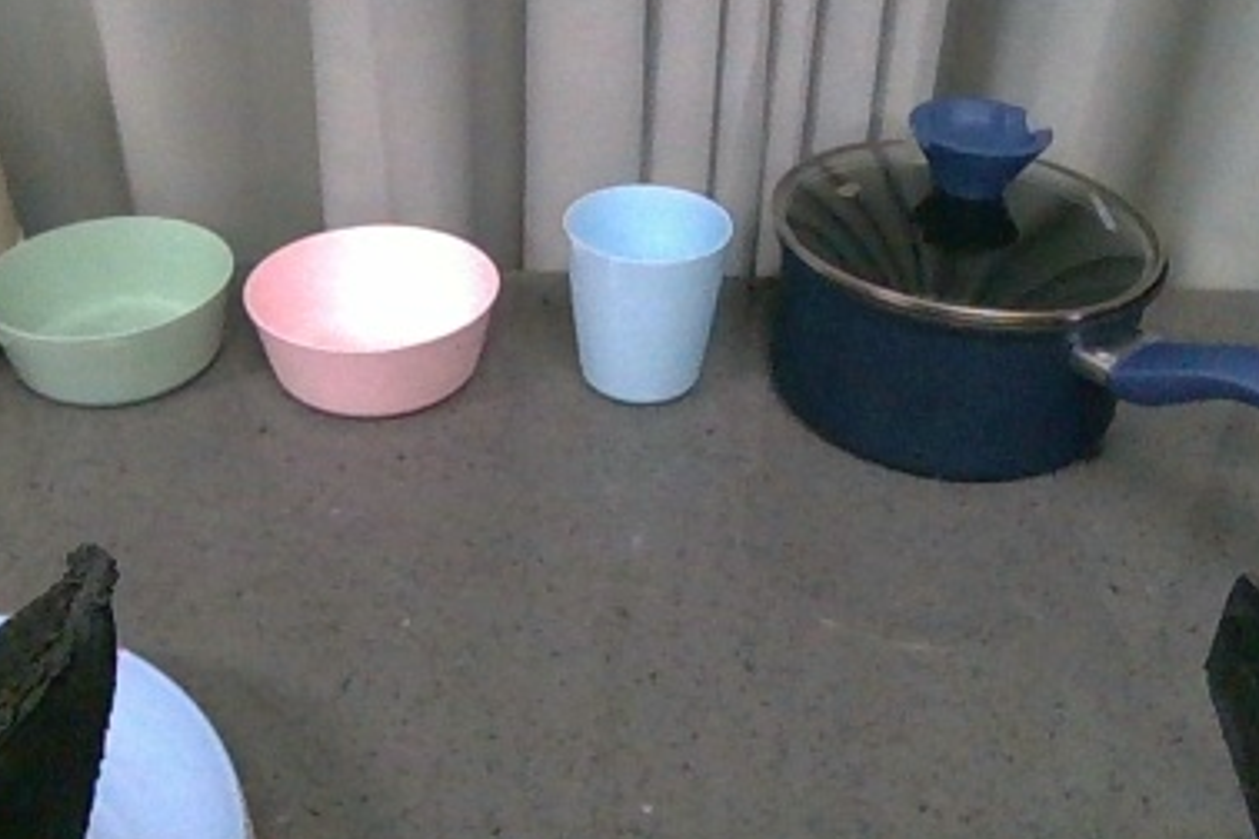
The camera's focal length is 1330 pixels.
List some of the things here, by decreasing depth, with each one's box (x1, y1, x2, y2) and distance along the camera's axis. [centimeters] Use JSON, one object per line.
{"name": "pink bowl", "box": [243, 226, 500, 416], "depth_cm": 65.9}
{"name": "light blue cup", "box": [563, 183, 733, 403], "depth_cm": 63.4}

